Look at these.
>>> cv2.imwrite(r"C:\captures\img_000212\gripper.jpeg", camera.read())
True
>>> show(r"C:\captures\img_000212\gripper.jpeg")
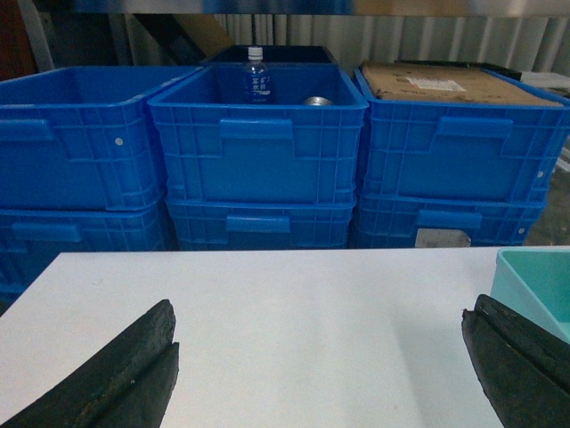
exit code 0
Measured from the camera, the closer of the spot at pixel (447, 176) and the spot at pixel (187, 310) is the spot at pixel (187, 310).
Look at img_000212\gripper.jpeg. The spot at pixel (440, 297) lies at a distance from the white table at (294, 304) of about 19.2 centimetres.
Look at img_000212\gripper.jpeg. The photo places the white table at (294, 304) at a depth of 46.1 centimetres.
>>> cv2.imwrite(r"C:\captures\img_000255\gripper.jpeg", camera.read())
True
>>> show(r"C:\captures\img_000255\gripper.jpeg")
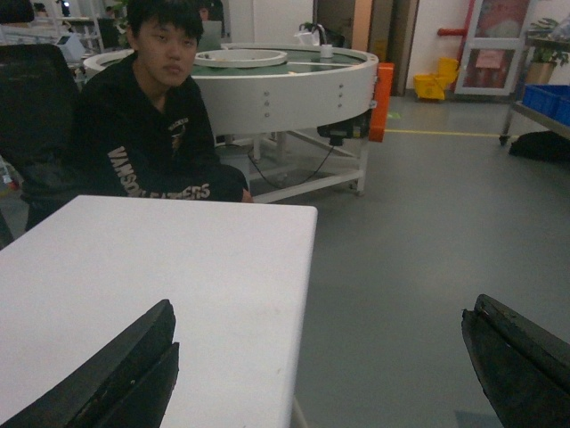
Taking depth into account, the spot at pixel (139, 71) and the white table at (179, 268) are 75.8 centimetres apart.
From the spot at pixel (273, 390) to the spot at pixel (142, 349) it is 30.3 centimetres.
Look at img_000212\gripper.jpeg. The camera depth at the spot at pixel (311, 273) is 51.4 centimetres.
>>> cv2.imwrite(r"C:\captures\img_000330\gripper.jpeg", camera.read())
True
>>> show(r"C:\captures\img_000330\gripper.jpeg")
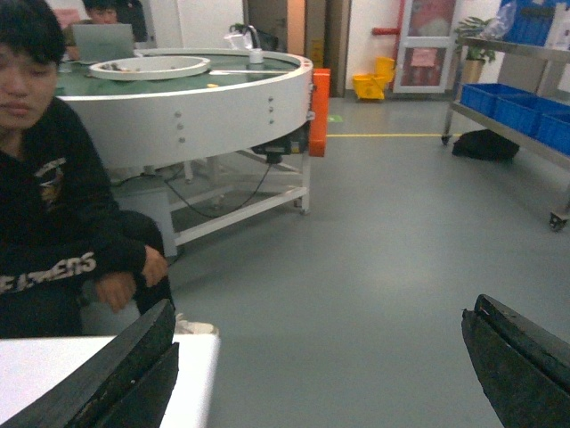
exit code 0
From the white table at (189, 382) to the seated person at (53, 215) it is 77.6 centimetres.
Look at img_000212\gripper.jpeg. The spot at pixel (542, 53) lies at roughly 191.4 centimetres from the camera.
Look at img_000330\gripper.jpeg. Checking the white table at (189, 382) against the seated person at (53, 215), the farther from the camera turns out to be the seated person.
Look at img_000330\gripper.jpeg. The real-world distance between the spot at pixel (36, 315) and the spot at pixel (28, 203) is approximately 28.0 centimetres.
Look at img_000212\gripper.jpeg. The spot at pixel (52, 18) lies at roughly 85.9 centimetres from the camera.
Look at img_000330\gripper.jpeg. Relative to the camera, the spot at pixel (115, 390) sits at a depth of 7.1 centimetres.
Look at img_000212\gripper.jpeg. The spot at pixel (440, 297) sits 47.2 centimetres from the camera.
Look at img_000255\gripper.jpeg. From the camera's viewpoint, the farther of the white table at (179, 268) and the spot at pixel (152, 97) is the spot at pixel (152, 97).
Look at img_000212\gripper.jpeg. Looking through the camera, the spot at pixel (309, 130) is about 51.7 centimetres away.
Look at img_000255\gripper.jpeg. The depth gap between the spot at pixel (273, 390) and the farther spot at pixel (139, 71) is 67.0 centimetres.
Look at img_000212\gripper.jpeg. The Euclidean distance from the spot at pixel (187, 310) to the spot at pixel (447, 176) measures 45.0 centimetres.
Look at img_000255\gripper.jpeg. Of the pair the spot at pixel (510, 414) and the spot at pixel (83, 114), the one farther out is the spot at pixel (83, 114).
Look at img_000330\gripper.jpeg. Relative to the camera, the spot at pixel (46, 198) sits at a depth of 89.5 centimetres.
